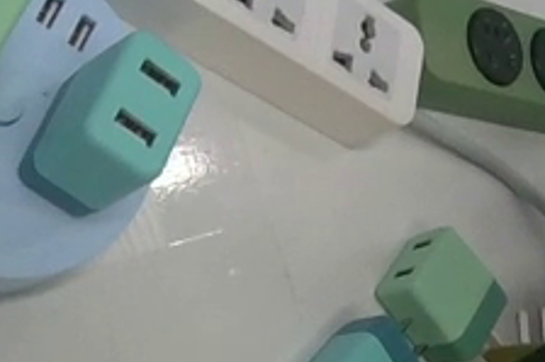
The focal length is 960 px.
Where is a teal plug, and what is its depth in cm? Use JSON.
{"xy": [105, 139], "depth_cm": 24.6}
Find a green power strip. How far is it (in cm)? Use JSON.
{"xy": [507, 66], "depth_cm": 43.1}
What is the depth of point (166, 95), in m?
0.260
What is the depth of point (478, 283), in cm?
39.9
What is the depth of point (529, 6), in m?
0.501
